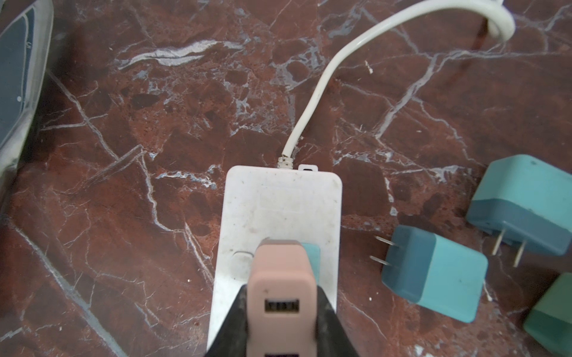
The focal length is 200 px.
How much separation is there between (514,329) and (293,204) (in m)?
0.169

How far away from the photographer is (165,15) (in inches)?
7.82

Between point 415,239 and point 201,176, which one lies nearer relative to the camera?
point 415,239

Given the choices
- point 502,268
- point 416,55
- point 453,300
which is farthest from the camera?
point 416,55

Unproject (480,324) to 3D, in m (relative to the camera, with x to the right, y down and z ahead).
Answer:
(0.138, 0.092, 0.137)

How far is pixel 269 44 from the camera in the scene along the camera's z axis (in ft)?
0.598

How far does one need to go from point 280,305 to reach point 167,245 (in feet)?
0.438

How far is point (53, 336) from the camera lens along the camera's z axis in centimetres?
16.8

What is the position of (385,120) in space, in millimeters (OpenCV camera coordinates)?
(86, -45, 162)

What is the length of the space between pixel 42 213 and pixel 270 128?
22.2 centimetres

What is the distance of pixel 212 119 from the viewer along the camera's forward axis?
0.179m

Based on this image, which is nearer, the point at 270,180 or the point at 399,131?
the point at 270,180

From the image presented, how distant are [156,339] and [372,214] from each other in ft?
0.630

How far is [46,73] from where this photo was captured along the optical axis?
0.205 metres

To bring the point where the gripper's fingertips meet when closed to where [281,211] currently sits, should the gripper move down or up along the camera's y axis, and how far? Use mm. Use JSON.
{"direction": "up", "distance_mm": 32}

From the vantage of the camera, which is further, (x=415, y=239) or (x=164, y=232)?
(x=164, y=232)

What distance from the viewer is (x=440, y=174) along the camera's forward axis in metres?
0.152

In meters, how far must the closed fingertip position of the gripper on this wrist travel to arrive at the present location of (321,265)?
0.034

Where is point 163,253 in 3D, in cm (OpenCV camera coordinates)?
(-9.6, 5.7, 16.7)

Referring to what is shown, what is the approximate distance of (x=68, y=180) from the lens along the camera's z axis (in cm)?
18.6

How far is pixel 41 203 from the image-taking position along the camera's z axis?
0.186 m

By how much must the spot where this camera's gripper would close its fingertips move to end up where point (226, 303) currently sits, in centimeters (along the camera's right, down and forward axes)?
(-3.3, 2.1, 2.9)

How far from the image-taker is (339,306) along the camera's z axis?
0.486 ft

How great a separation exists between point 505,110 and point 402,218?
11.1 cm

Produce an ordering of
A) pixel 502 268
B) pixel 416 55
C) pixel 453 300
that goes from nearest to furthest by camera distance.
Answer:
pixel 453 300, pixel 502 268, pixel 416 55

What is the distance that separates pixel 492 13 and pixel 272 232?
0.715ft

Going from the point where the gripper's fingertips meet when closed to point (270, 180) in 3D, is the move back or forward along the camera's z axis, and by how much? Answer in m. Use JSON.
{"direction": "forward", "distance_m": 0.035}
